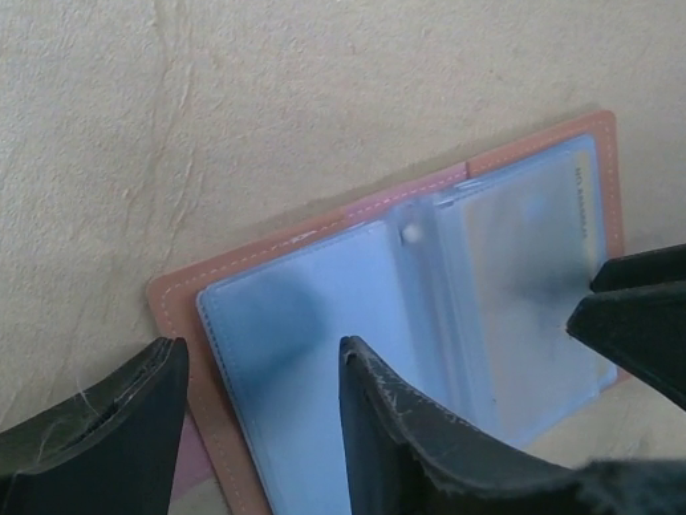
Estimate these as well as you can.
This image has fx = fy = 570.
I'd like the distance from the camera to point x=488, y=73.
18.1 centimetres.
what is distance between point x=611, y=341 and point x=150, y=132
13.7 centimetres.
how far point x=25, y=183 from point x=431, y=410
10.7 centimetres.
